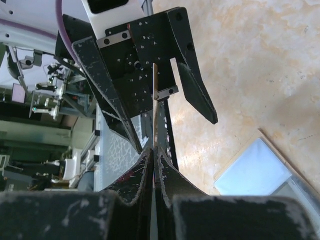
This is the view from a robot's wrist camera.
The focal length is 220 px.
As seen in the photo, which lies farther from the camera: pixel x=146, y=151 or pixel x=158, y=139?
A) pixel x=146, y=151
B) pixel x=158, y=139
B
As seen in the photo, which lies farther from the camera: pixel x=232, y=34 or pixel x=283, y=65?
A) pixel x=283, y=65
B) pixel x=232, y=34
B
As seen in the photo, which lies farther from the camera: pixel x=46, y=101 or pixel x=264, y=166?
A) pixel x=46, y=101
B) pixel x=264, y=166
A
